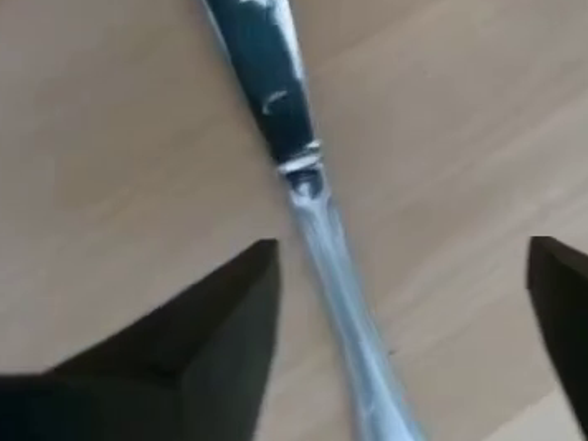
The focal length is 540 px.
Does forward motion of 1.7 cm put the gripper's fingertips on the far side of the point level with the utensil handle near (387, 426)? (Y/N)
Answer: N
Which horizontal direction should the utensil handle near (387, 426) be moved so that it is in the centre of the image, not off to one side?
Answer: left
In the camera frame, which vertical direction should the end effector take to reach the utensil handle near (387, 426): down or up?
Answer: down
